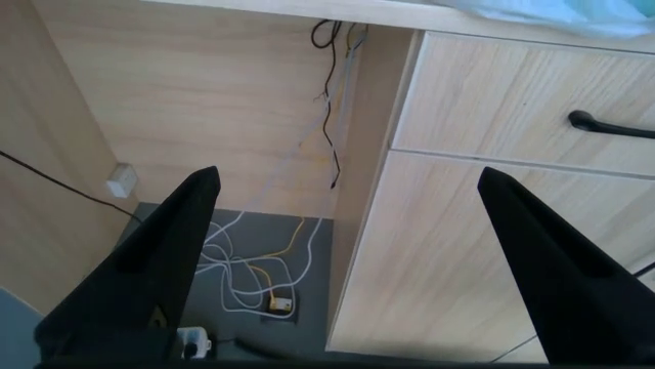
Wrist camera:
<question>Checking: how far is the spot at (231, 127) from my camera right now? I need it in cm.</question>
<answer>95.1 centimeters</answer>
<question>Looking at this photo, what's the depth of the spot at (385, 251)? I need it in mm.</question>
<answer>527 millimeters</answer>
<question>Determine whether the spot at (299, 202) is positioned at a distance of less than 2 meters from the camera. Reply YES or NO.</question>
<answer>YES</answer>
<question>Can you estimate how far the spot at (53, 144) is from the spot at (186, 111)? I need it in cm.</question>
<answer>31.8 centimeters</answer>
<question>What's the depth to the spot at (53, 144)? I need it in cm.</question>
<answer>81.9 centimeters</answer>
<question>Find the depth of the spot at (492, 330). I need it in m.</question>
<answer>0.766 meters</answer>
